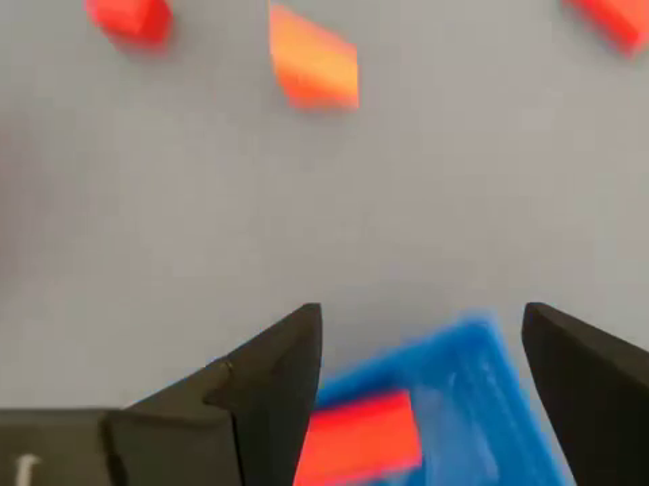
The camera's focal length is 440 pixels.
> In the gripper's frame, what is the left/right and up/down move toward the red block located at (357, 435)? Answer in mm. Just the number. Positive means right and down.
-20, 89
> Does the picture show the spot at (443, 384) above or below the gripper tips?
below
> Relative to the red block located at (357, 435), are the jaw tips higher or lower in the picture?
higher
